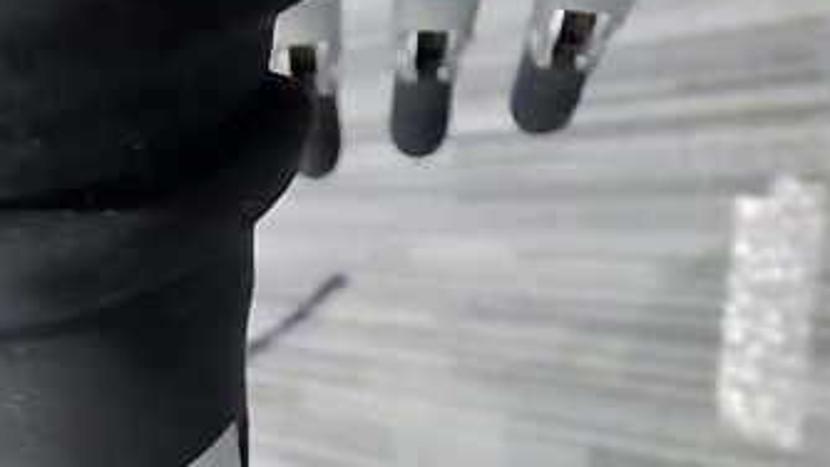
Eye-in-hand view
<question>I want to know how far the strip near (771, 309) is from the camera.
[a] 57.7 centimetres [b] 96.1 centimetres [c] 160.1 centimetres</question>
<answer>a</answer>
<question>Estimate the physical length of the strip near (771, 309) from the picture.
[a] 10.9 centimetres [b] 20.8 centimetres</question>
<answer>b</answer>
